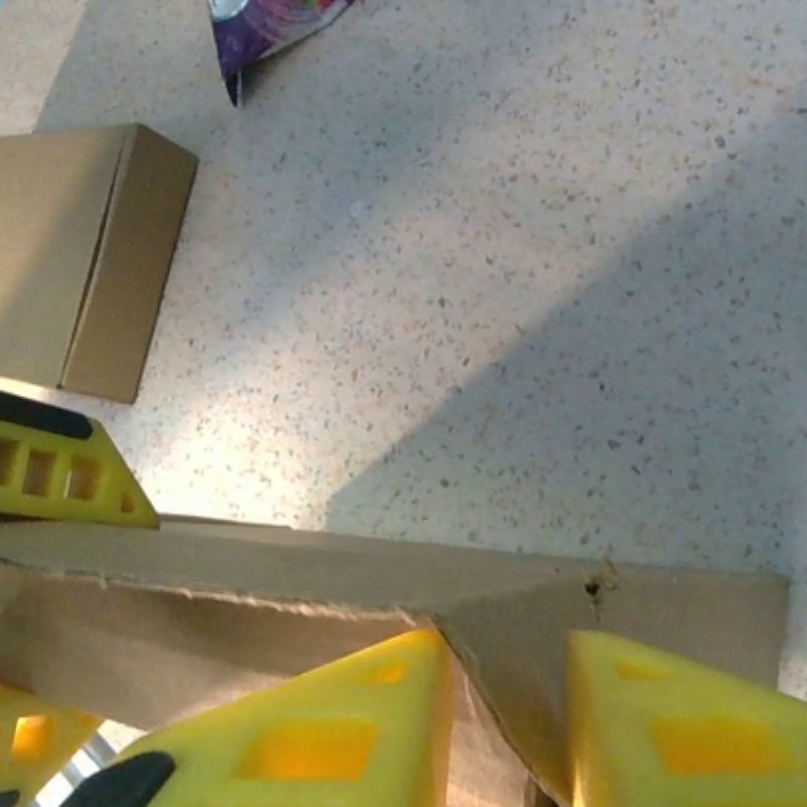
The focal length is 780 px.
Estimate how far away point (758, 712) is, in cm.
7.0
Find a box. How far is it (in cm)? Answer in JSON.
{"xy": [50, 228], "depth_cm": 41.4}
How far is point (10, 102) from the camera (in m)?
0.56
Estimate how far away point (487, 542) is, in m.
0.29
